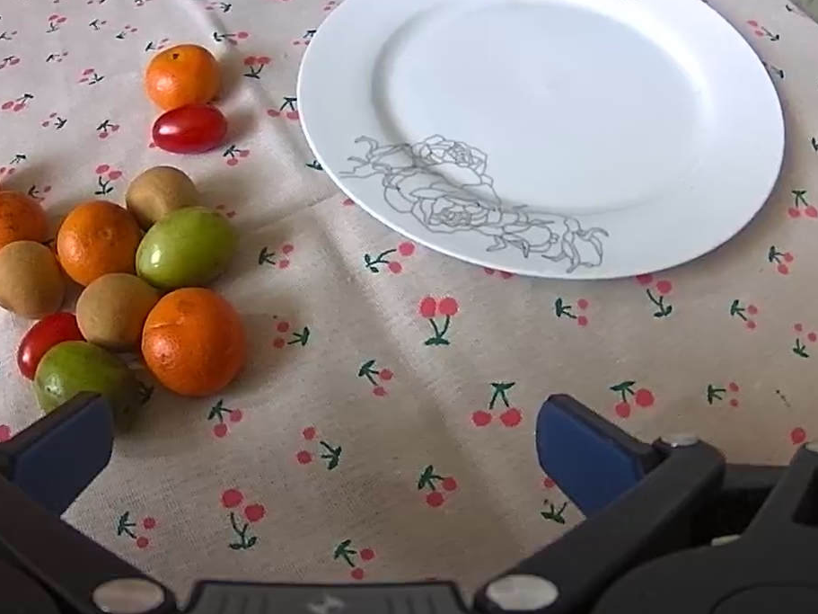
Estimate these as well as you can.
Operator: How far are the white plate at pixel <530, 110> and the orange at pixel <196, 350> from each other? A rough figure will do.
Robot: Approx. 16 centimetres
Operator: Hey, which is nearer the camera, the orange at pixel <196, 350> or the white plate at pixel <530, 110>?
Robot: The orange
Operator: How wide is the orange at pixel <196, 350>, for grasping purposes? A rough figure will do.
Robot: Approx. 3 centimetres
